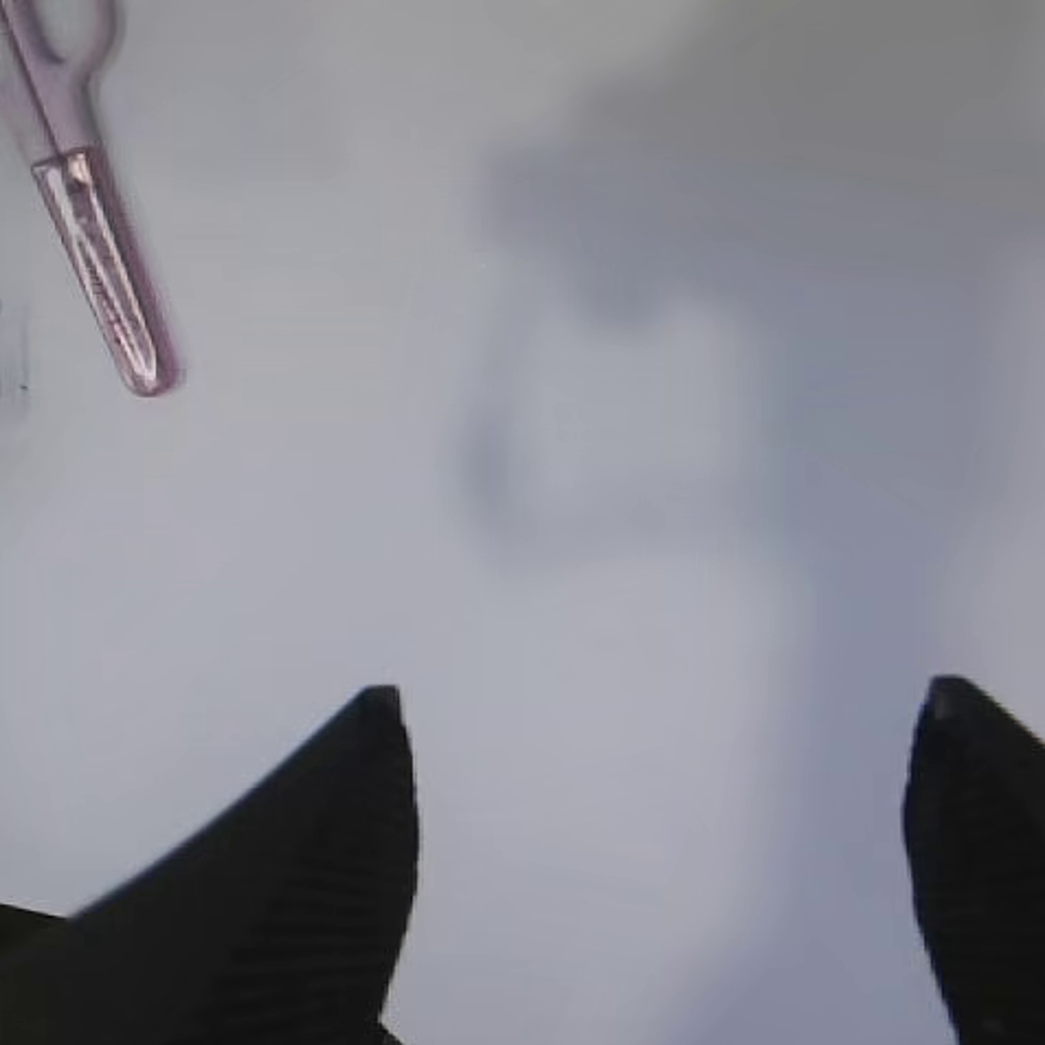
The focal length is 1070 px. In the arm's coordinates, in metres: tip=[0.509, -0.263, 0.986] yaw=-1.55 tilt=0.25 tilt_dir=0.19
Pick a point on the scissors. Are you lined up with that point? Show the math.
Scissors: at (40, 93)
Going straight down, the gripper lands at: (673, 453)
Error right in the image ≈ -0.174 m
Error up in the image ≈ 0.100 m
Image right, in the arm's axes = (cos(yaw), sin(yaw)) = (cos(-1.55), sin(-1.55)) = (0.021, -1.000)
Image up, in the arm's axes = (-sin(yaw), cos(yaw)) = (1.000, 0.021)
Move = error right * image right + error up * image up = -0.174 * (0.021, -1.000) + 0.100 * (1.000, 0.021) = (0.096, 0.176) m
Goal = tip + move = (0.509, -0.263) + (0.096, 0.176) = (0.605, -0.087) m
Distance to move = sqrt(0.096^2 + 0.176^2) = 0.200 m
Lined up (within 0.02 m)? 0.200 >= 0.02, so no
